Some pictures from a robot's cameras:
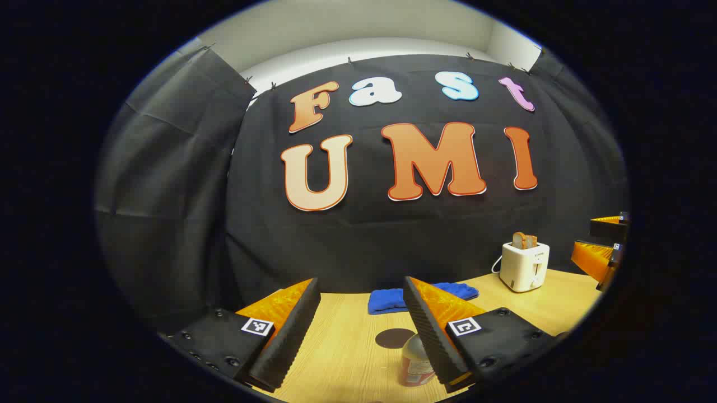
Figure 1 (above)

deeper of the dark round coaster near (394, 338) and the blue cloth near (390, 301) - The blue cloth.
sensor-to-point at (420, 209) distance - 0.51 m.
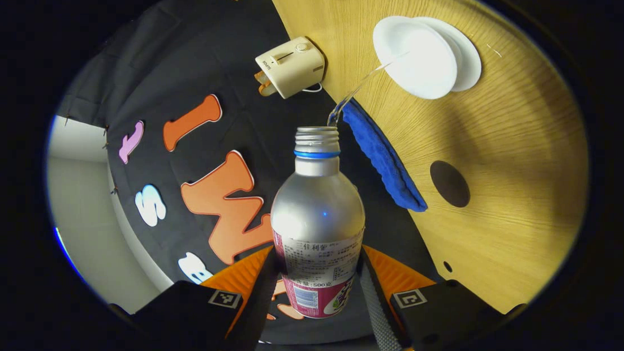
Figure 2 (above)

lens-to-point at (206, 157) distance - 0.53 m.
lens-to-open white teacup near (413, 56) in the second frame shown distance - 0.09 m.
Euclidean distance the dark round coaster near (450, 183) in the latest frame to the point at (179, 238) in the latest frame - 0.82 m.
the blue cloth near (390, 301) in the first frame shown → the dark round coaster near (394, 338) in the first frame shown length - 0.15 m.
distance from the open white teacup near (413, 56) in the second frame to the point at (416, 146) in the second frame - 0.20 m.
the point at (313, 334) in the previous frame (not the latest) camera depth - 0.30 m.
